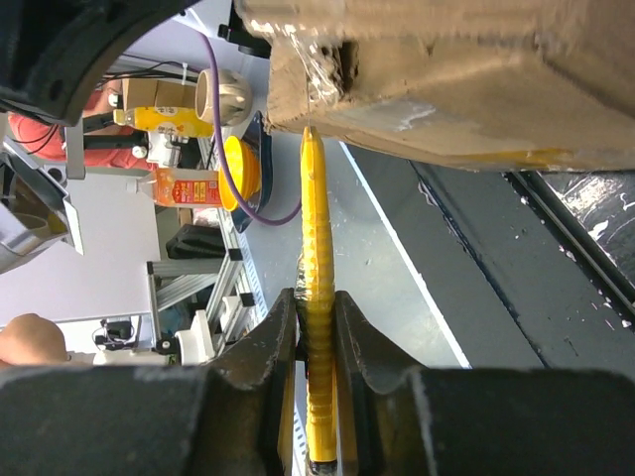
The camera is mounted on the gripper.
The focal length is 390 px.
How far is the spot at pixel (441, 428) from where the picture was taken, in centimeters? 3.1 centimeters
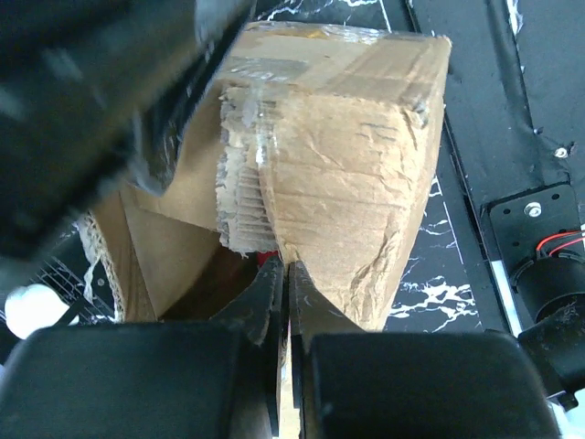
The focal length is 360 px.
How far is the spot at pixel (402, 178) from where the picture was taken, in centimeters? 11.7 centimeters
